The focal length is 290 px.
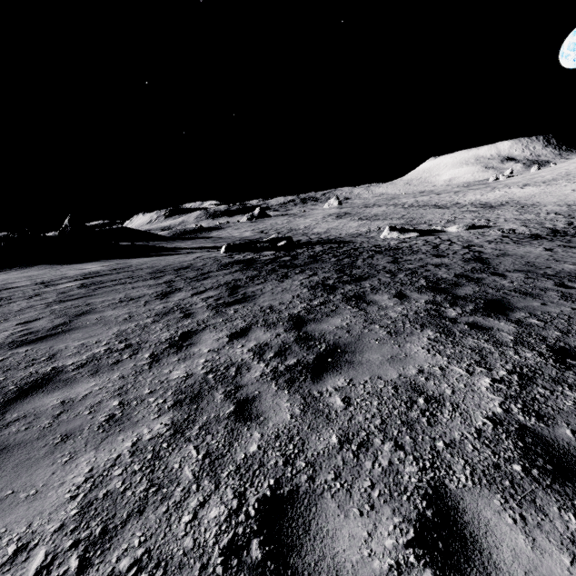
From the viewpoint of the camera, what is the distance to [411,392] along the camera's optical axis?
3.24m

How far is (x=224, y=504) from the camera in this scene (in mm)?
2096

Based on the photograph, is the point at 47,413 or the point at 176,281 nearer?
the point at 47,413

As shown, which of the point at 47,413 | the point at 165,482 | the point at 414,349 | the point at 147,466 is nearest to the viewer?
the point at 165,482

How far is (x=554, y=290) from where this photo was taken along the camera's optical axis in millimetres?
6864

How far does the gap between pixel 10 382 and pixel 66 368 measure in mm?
656

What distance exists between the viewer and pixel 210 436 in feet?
9.18

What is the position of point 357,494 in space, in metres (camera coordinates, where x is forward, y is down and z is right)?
(2.09, 1.49, 0.50)

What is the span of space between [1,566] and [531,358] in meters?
5.30

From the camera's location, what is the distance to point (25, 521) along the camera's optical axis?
6.85 feet

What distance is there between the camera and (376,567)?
5.42ft

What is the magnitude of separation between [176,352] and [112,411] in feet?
5.00

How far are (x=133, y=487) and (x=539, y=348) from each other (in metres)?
5.00

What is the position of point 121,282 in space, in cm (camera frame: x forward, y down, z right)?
(1215, -24, -697)

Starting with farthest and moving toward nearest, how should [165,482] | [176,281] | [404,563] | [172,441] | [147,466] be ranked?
[176,281] > [172,441] > [147,466] > [165,482] > [404,563]

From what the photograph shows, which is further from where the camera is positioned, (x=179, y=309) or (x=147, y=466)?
(x=179, y=309)

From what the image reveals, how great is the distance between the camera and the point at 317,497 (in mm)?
2096

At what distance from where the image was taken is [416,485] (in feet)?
6.98

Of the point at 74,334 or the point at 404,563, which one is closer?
the point at 404,563

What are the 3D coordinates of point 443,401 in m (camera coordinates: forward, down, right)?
(3.04, 1.18, 1.63)

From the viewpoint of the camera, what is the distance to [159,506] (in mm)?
2122

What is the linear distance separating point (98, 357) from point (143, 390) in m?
1.69

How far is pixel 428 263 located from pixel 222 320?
30.8 ft
